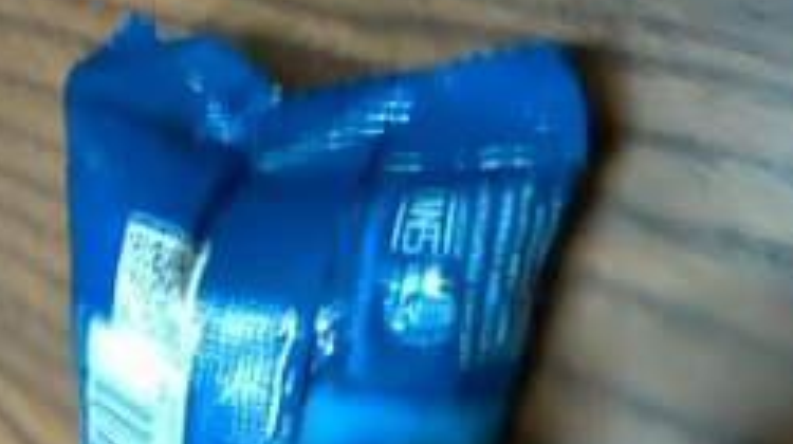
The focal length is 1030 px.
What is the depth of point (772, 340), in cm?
9.6
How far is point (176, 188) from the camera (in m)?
0.106
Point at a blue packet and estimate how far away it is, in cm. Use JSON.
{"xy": [315, 229], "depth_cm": 9.9}
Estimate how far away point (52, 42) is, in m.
0.155
